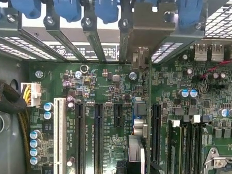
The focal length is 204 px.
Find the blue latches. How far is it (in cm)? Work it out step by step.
Position in the image: (66, 1)
Opposite edges: (54, 4), (79, 0)
Size in pixels = √((79 - 54)² + (4 - 0)²) = 25 px
Real size ≈ 1.2 cm
Distance from the camera = focal length · real size / size in pixels = 204 · 1.2 / 25 = 9.8 cm
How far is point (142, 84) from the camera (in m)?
0.222
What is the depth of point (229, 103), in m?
0.228
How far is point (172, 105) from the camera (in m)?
0.225
